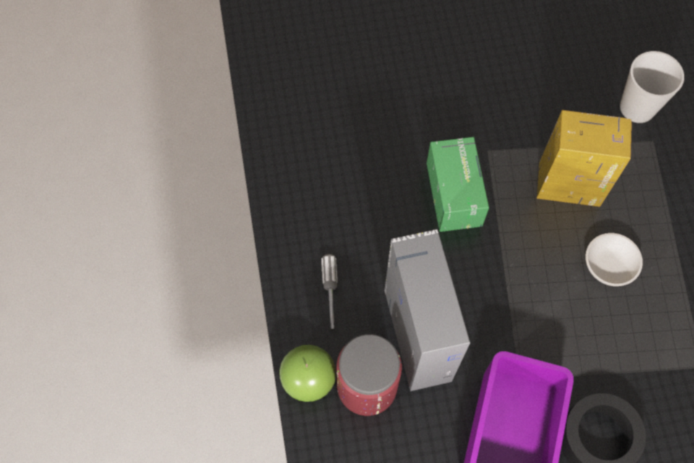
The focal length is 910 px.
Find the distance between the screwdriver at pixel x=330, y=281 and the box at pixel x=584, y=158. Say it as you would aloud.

forty-one centimetres

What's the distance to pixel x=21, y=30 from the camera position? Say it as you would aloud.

two hundred sixty-nine centimetres

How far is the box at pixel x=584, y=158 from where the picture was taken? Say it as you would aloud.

one hundred thirty centimetres

